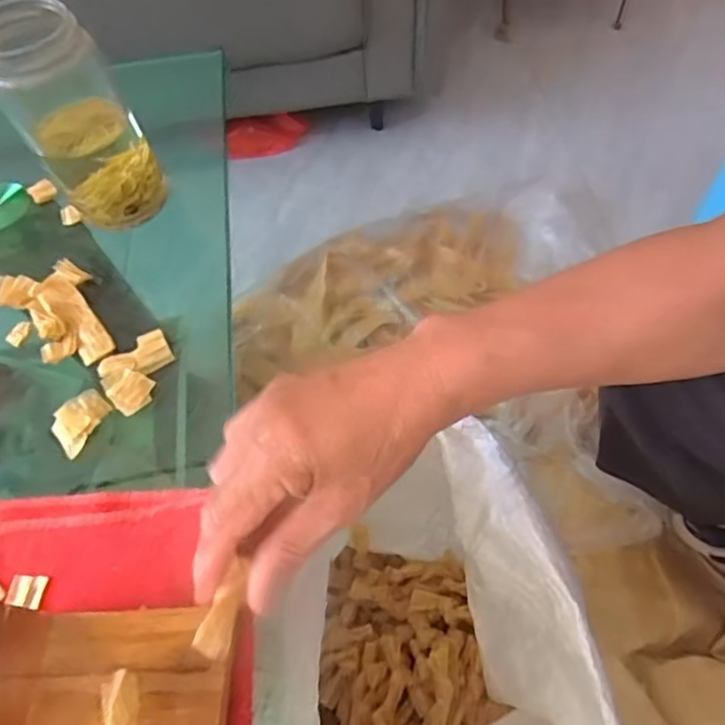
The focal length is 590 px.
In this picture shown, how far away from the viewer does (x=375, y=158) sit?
3.407 ft

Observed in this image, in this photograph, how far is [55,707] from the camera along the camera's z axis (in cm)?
30.9

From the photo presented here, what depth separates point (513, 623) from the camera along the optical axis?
0.510 m

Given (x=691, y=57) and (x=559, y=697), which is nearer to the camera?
(x=559, y=697)

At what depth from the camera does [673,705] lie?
0.604m

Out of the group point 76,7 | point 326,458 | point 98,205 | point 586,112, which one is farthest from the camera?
point 586,112

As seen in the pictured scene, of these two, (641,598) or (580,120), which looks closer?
(641,598)

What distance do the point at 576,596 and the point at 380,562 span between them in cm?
29.7

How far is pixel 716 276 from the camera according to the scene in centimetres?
29.6

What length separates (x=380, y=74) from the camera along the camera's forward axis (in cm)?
92.9

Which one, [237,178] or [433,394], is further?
[237,178]

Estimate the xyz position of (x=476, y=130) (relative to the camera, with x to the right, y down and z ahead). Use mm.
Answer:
(265, -539, 1289)

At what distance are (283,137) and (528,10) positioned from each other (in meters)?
0.628

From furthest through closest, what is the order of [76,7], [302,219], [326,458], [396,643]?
[302,219]
[76,7]
[396,643]
[326,458]

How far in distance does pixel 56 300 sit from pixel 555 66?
126.0 centimetres

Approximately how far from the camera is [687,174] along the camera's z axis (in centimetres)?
148.1

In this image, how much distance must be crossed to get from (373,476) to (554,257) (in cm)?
72.3

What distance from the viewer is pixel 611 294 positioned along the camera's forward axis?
30.3 cm

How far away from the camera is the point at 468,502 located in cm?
46.0

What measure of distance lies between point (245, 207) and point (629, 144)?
41.02 inches

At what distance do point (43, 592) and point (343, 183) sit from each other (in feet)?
2.659

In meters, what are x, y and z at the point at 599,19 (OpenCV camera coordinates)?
(0.553, -0.802, 1.241)

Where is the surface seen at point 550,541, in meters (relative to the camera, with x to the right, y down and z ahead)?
(0.132, 0.121, 0.417)
